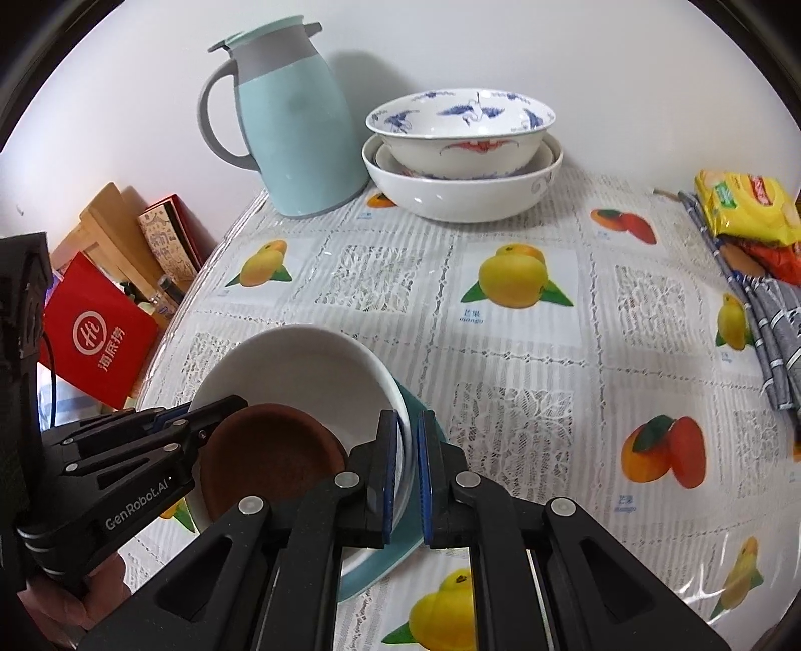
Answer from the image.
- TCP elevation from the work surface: 0.055 metres
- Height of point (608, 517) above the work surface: 0.000 metres
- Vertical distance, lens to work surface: 0.184 metres
